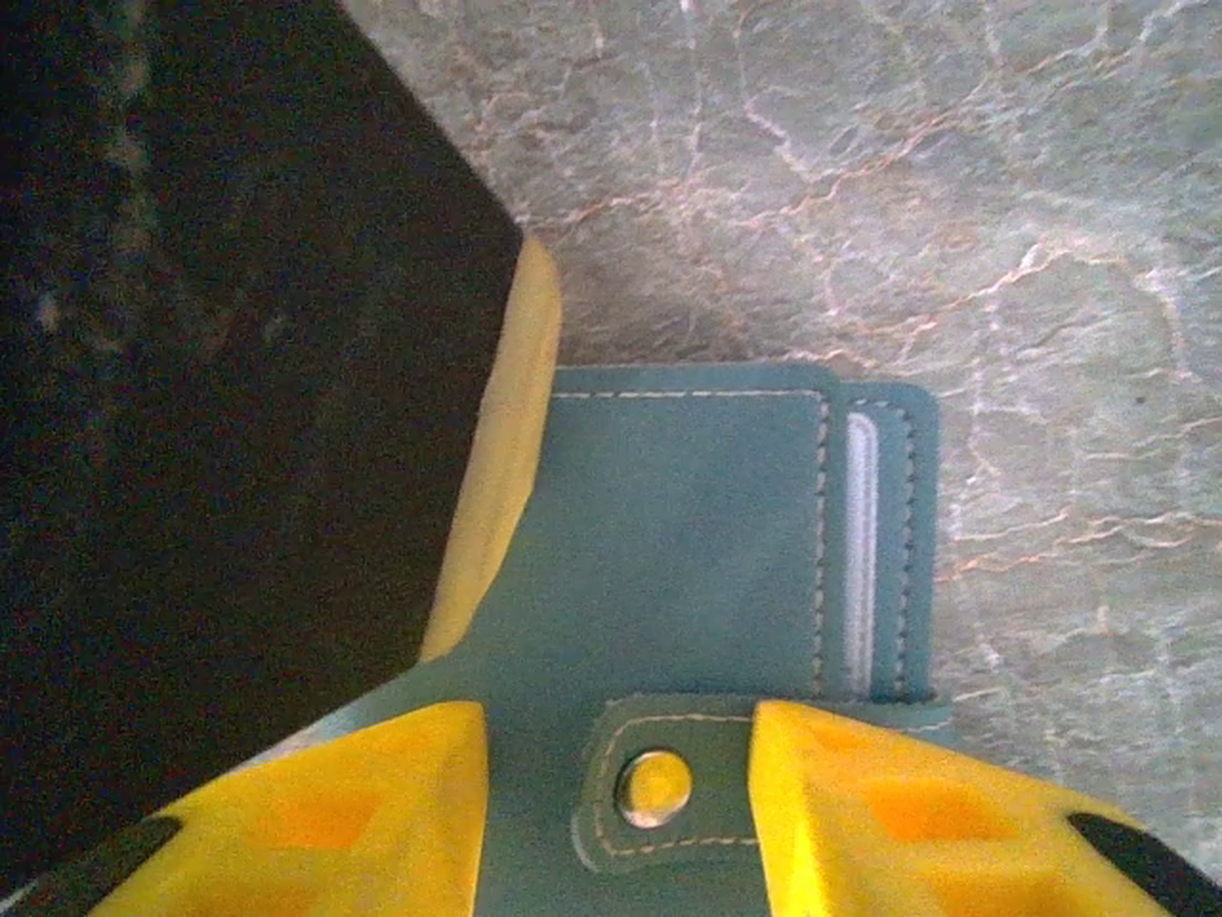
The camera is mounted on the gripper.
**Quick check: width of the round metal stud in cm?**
1.0 centimetres

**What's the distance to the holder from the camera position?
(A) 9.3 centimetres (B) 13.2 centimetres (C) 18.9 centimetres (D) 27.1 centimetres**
(A) 9.3 centimetres

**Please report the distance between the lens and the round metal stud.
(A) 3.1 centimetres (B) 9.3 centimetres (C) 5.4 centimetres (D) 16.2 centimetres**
(B) 9.3 centimetres

